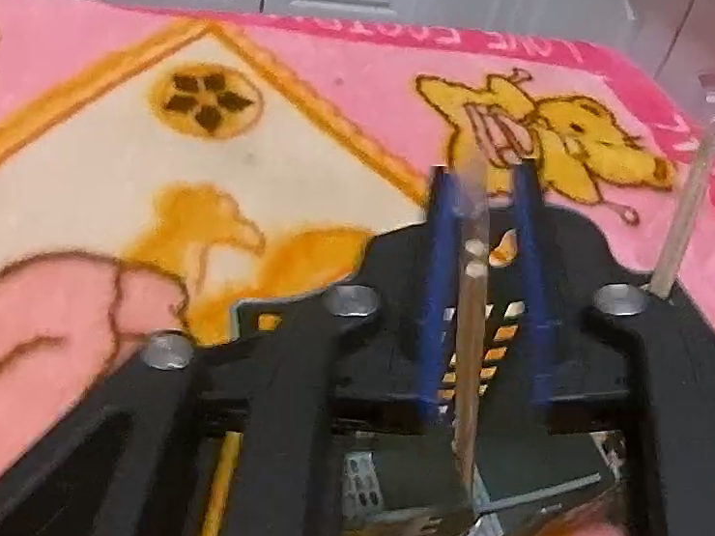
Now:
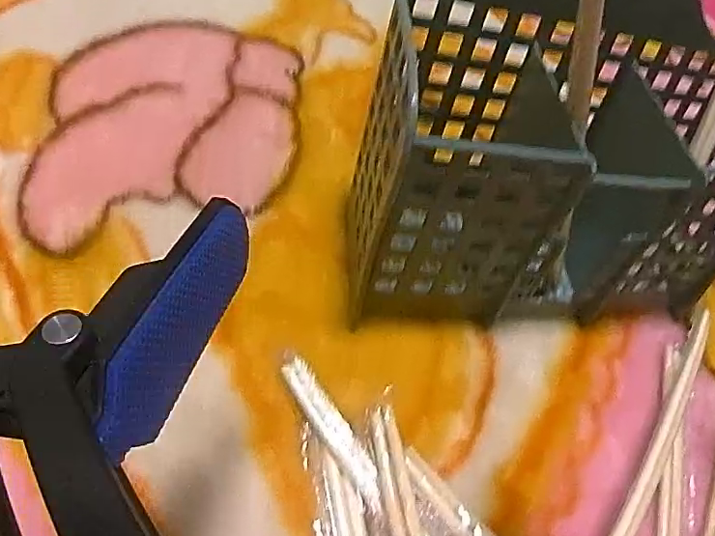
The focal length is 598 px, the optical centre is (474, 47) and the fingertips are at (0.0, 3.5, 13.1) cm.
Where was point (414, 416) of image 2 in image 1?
out of view
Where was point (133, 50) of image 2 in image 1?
[14, 295]
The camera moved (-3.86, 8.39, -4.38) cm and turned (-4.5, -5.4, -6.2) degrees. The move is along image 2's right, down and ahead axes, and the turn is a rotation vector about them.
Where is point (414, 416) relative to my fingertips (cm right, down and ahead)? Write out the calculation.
In image 1: out of view, so can't triangulate
Depth ≈ 19.8 cm
Right of the camera ≈ -2.3 cm
Down from the camera ≈ 14.2 cm
From the fingertips = (right, down, depth) − fingertips = (-2.3, 14.2, 19.8) − (0.0, 3.5, 13.1) = (-2.3, 10.7, 6.7) cm
Would closing now pinch that exact spot? no
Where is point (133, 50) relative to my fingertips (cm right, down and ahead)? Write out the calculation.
In image 1: (14, 295)
Lens distortion: too large to triangulate
Depth ≈ 29.8 cm
Right of the camera ≈ -19.2 cm
Down from the camera ≈ 0.2 cm
From the fingertips = (right, down, depth) − fingertips = (-19.2, 0.2, 29.8) − (0.0, 3.5, 13.1) = (-19.2, -3.3, 16.7) cm
Would closing now pinch that exact spot? no
